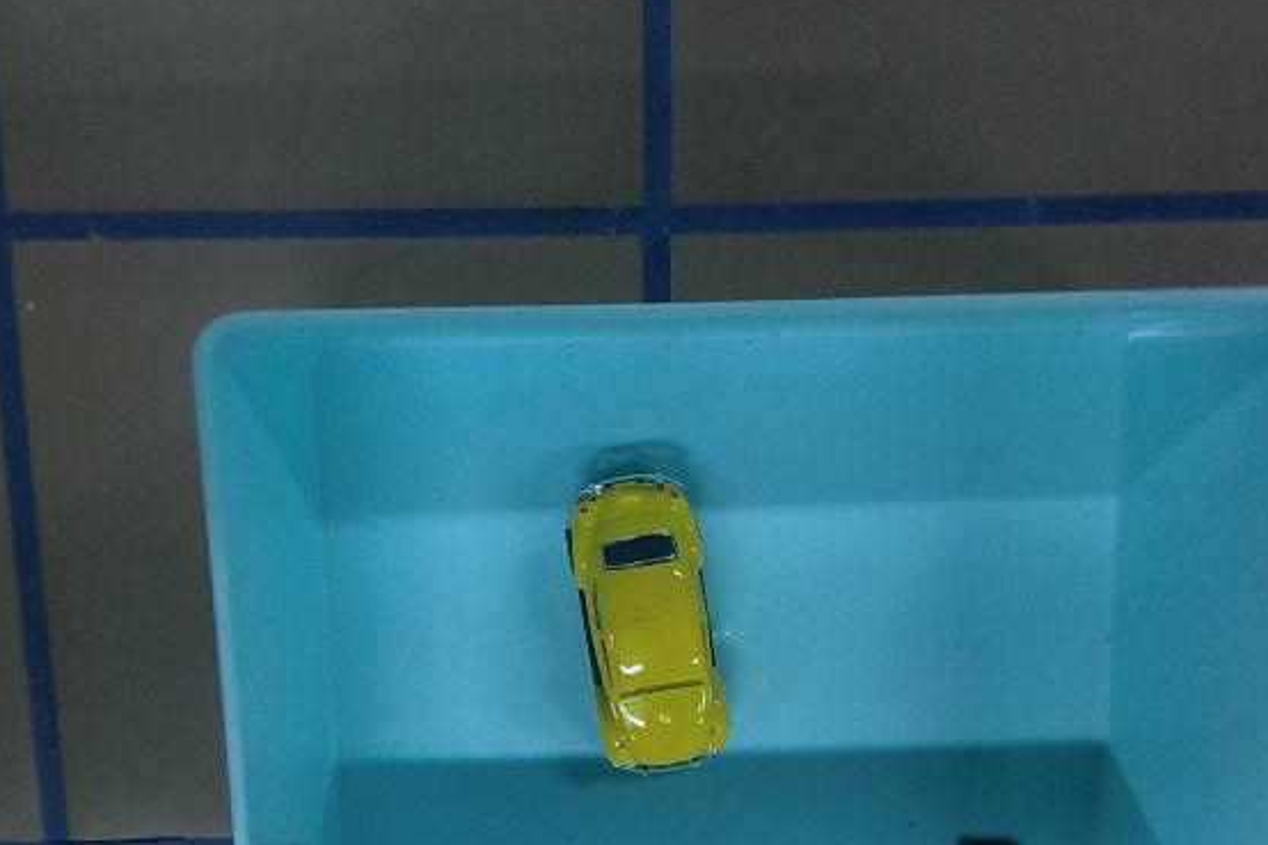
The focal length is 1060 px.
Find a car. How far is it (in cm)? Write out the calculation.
Position in the image: (637, 553)
Endpoints: (623, 477), (671, 768)
Apparent size = √((671 - 623)² + (768 - 477)²) = 295 px
Actual size ≈ 11.1 cm
Depth = focal length × actual size / apparent size = 1060 × 11.1 / 295 = 39.9 cm
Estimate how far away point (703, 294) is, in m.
0.390
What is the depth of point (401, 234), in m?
0.388
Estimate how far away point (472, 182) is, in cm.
38.5
